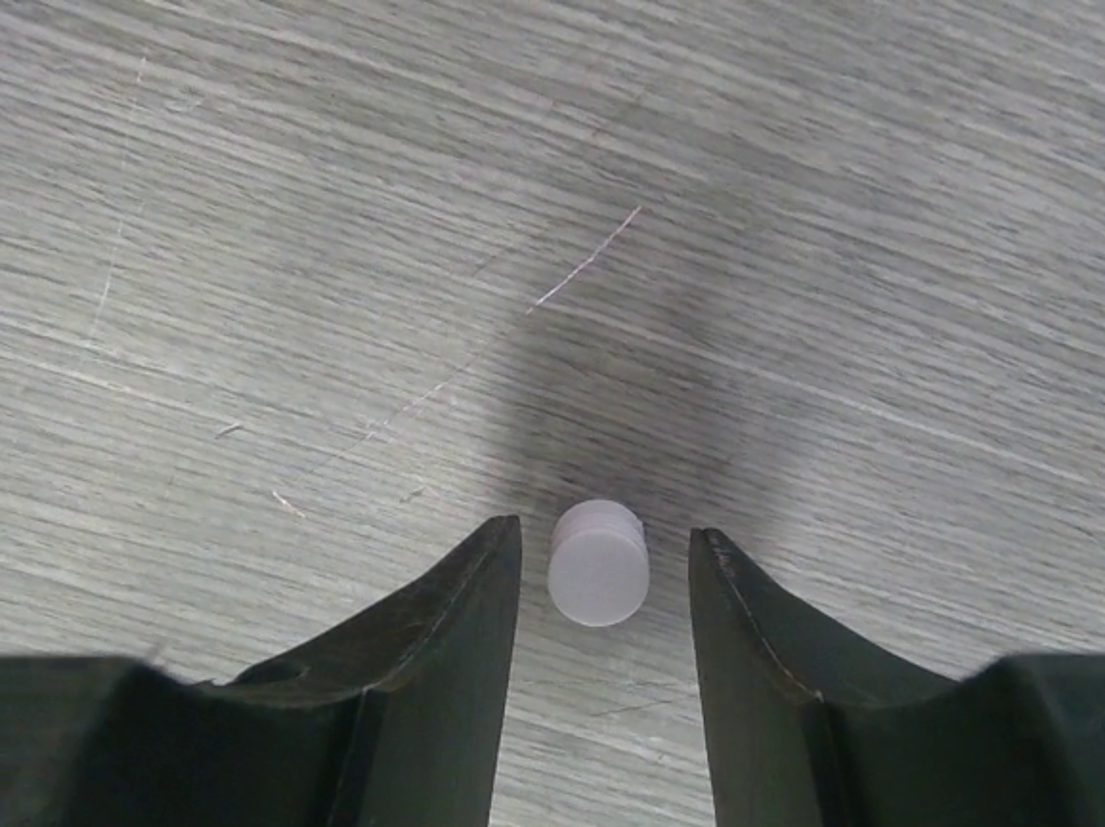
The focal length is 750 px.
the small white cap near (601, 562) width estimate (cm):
1.8
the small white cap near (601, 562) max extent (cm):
2.5
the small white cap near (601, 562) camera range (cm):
14.0
